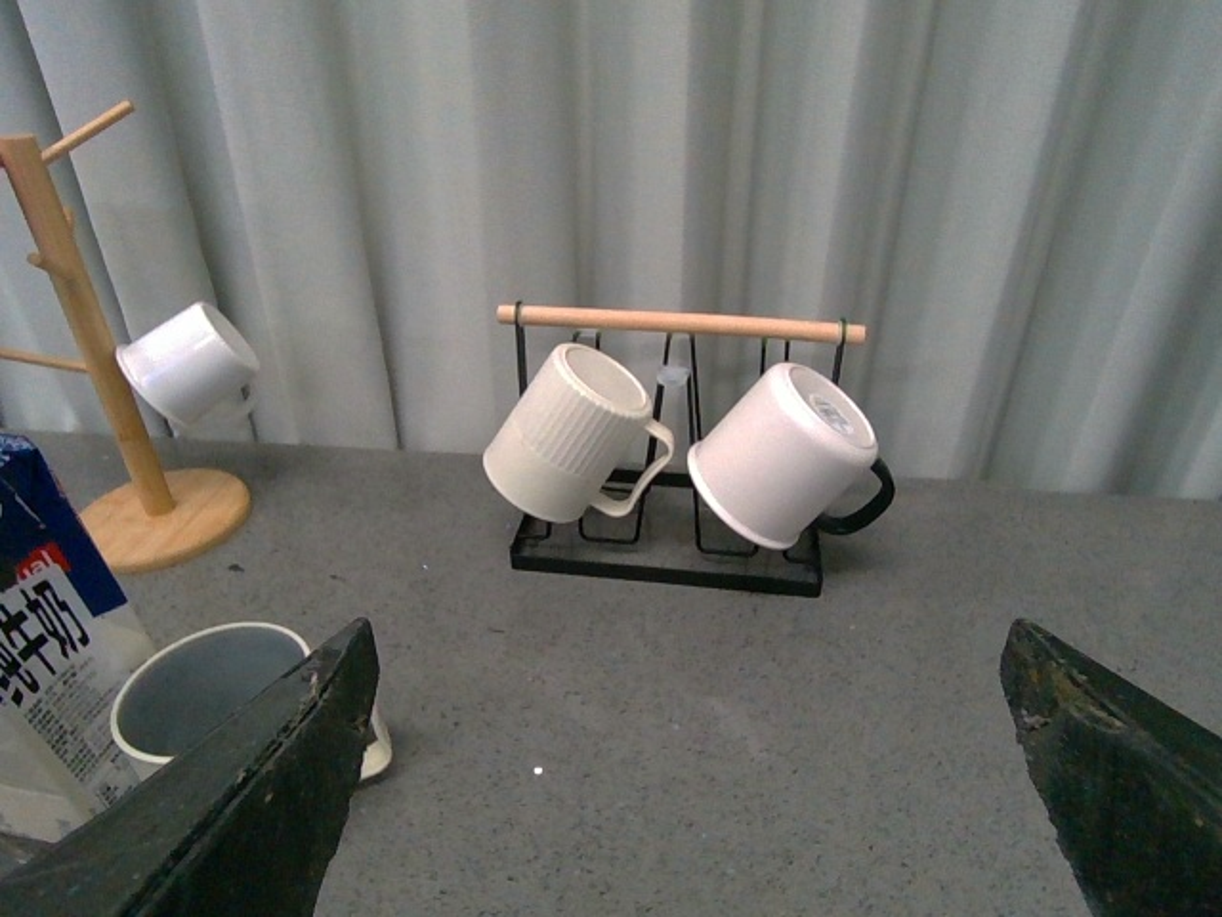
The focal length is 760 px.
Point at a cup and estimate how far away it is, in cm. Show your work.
Pixel: (579, 415)
Opposite edges: (535, 517), (631, 374)
Size in pixels = sqrt((631 - 535)^2 + (517 - 374)^2) = 172 px
Real size ≈ 11.5 cm
Distance = focal length * real size / size in pixels = 760 * 11.5 / 172 = 50.8 cm
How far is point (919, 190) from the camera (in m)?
0.595
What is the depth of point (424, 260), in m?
0.624
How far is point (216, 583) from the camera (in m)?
0.549
